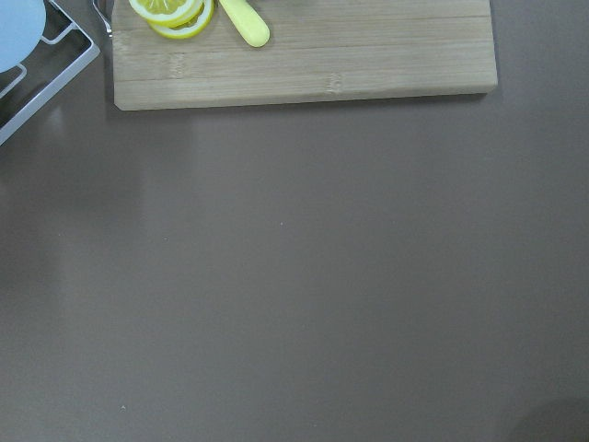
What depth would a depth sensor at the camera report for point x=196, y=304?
36.9cm from the camera.
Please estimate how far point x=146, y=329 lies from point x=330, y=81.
That's roughly 26.6cm.
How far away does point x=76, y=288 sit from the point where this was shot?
Maybe 36.6cm.
